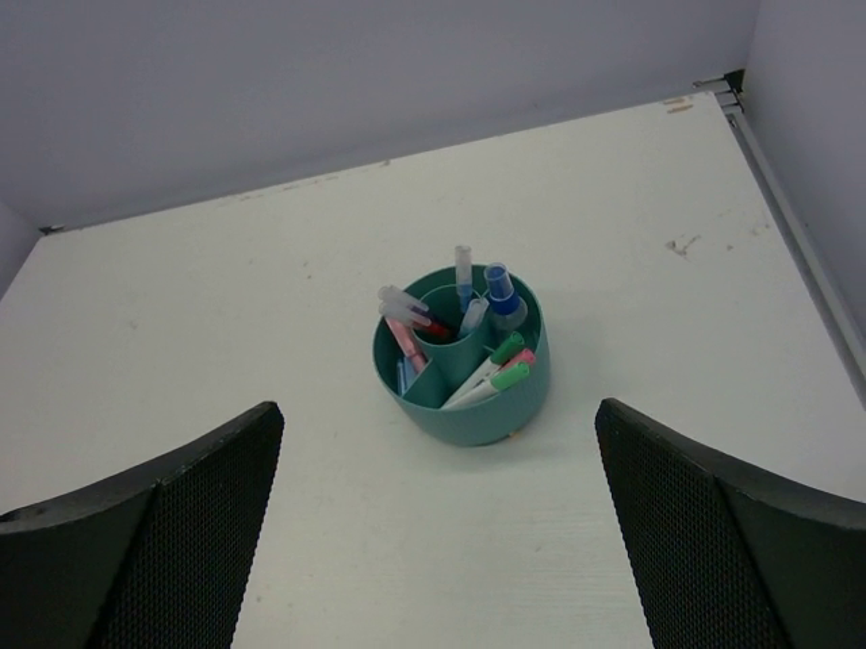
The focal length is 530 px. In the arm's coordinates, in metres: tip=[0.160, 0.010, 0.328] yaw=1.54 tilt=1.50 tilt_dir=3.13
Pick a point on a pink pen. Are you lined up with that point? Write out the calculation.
Pink pen: at (416, 358)
Spot straight below the gripper: (557, 591)
Offset right in the picture: about -0.094 m
Offset up in the picture: about 0.179 m
Picture right, in the arm's axes = (cos(yaw), sin(yaw)) = (cos(1.54), sin(1.54)) = (0.031, 1.000)
Picture up, in the arm's axes = (-sin(yaw), cos(yaw)) = (-1.000, 0.031)
Move = offset right * picture right + offset up * picture up = -0.094 * (0.031, 1.000) + 0.179 * (-1.000, 0.031) = (-0.182, -0.088) m
New position = tip + move = (0.160, 0.010) + (-0.182, -0.088) = (-0.022, -0.078) m
Length of the move = sqrt((-0.182)^2 + (-0.088)^2) = 0.202 m
Lined up (within 0.02 m)? 0.202 >= 0.02, so no
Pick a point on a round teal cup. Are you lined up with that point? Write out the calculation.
Round teal cup: at (479, 425)
Spot straight below the gripper: (557, 591)
Offset right in the picture: about -0.043 m
Offset up in the picture: about 0.117 m
Picture right, in the arm's axes = (cos(yaw), sin(yaw)) = (cos(1.54), sin(1.54)) = (0.031, 1.000)
Picture up, in the arm's axes = (-sin(yaw), cos(yaw)) = (-1.000, 0.031)
Move = offset right * picture right + offset up * picture up = -0.043 * (0.031, 1.000) + 0.117 * (-1.000, 0.031) = (-0.118, -0.039) m
New position = tip + move = (0.160, 0.010) + (-0.118, -0.039) = (0.042, -0.029) m
Length of the move = sqrt((-0.118)^2 + (-0.039)^2) = 0.124 m
Lined up (within 0.02 m)? 0.124 >= 0.02, so no
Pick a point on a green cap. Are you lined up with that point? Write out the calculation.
Green cap: at (512, 344)
Spot straight below the gripper: (557, 591)
Offset right in the picture: about -0.004 m
Offset up in the picture: about 0.156 m
Picture right, in the arm's axes = (cos(yaw), sin(yaw)) = (cos(1.54), sin(1.54)) = (0.031, 1.000)
Picture up, in the arm's axes = (-sin(yaw), cos(yaw)) = (-1.000, 0.031)
Move = offset right * picture right + offset up * picture up = -0.004 * (0.031, 1.000) + 0.156 * (-1.000, 0.031) = (-0.156, 0.001) m
New position = tip + move = (0.160, 0.010) + (-0.156, 0.001) = (0.004, 0.011) m
Length of the move = sqrt((-0.156)^2 + 0.001^2) = 0.156 m
Lined up (within 0.02 m)? 0.156 >= 0.02, so no
